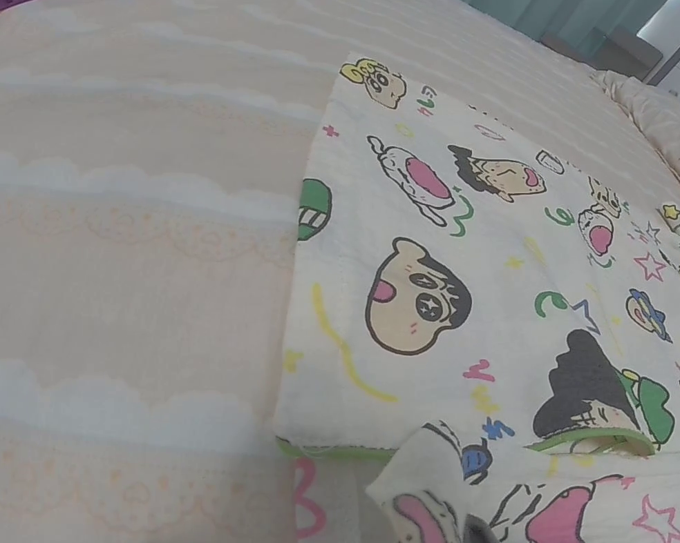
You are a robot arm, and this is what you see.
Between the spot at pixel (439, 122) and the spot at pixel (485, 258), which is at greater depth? spot at pixel (439, 122)
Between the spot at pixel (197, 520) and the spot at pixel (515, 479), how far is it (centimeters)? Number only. 8.0
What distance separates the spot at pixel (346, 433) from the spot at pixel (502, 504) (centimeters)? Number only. 4.5
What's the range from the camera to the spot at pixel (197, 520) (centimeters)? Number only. 7.0
